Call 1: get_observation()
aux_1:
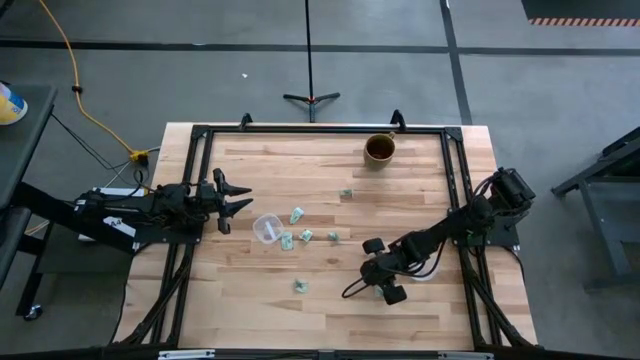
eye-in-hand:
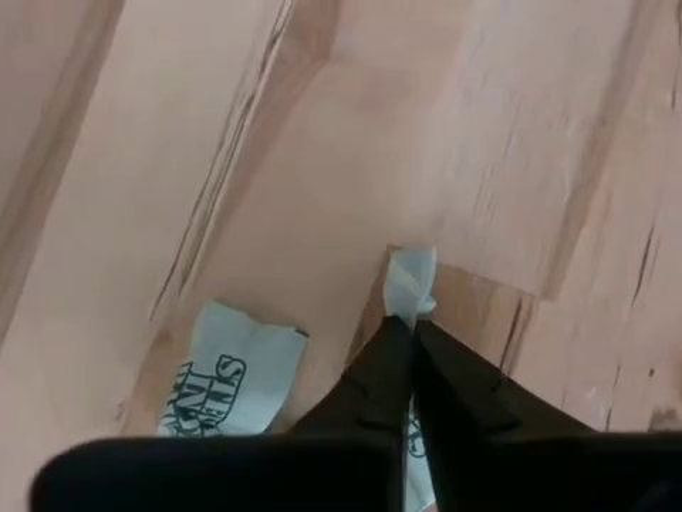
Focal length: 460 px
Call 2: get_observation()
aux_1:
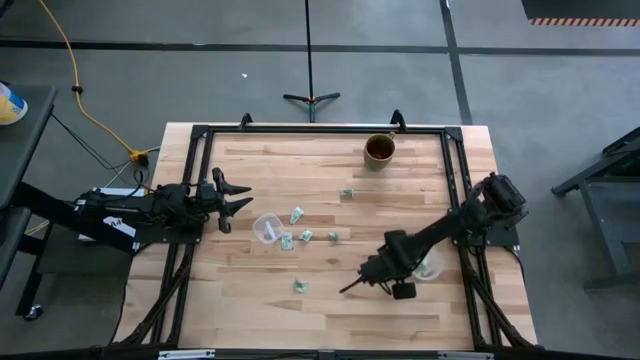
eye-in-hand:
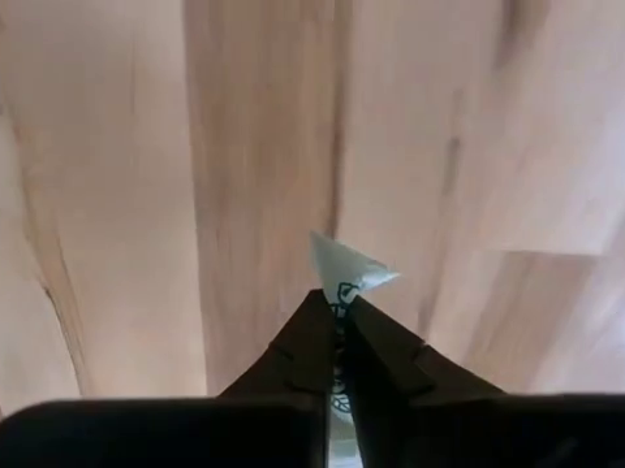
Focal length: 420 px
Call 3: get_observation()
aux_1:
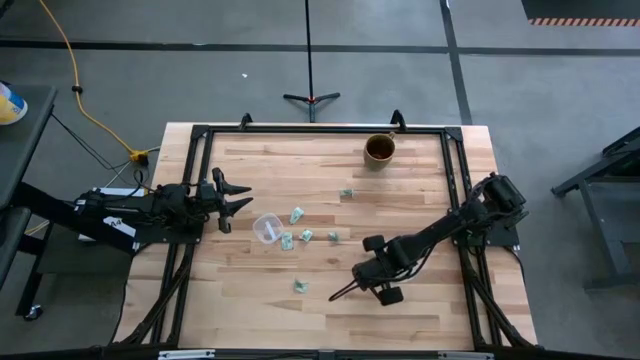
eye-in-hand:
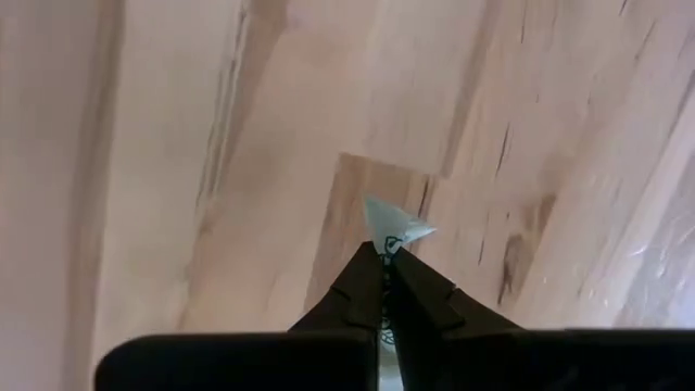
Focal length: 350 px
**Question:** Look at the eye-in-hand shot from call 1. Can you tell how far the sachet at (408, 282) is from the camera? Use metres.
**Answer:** 0.111 meters

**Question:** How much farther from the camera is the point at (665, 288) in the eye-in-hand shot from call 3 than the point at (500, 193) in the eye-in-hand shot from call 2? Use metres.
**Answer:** 0.020 meters

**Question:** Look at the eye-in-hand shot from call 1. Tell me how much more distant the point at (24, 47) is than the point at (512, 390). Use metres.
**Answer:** 0.061 meters

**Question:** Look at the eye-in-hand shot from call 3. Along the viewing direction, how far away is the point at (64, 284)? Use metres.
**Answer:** 0.149 meters

